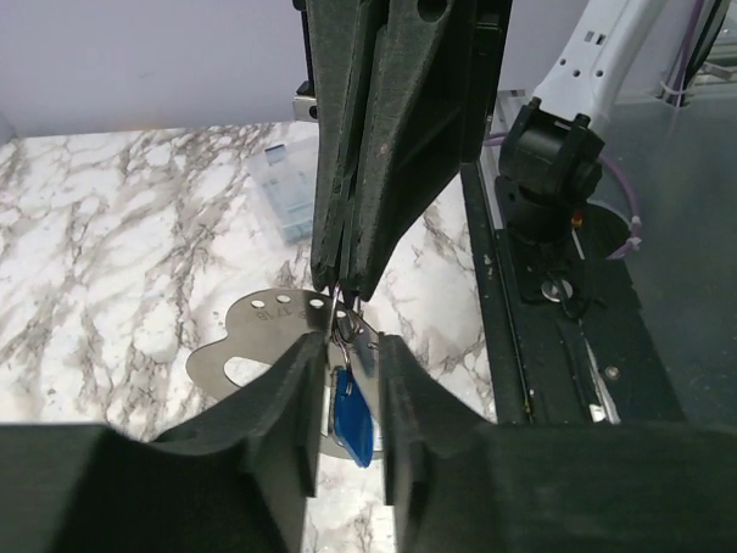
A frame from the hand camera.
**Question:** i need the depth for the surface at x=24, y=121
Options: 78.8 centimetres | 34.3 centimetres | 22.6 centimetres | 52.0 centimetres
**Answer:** 78.8 centimetres

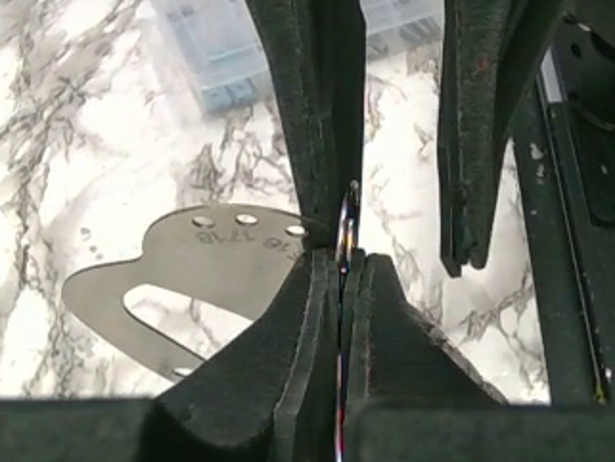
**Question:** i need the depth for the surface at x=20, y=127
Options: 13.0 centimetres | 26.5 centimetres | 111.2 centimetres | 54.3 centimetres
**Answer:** 54.3 centimetres

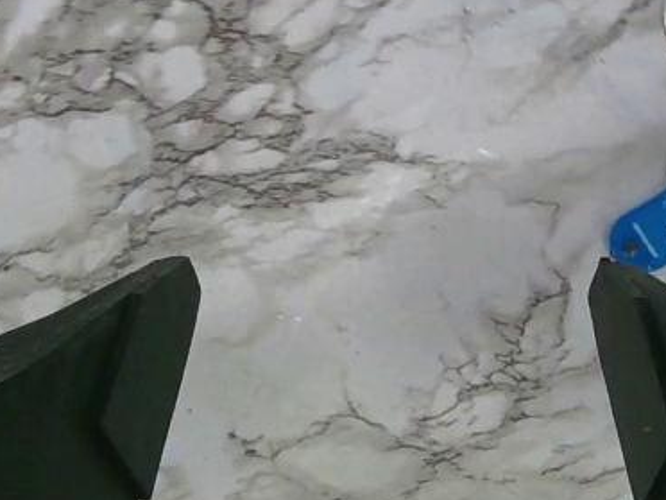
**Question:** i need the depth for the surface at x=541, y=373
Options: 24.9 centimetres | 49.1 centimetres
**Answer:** 24.9 centimetres

